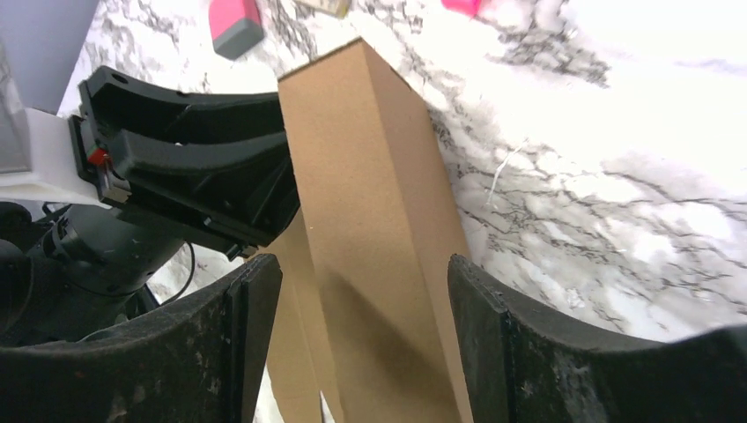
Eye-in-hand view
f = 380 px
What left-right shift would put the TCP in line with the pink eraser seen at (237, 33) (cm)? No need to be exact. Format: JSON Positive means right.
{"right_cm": -11}
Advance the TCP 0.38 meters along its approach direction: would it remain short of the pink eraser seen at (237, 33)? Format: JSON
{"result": false}
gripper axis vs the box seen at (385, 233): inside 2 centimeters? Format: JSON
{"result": true}
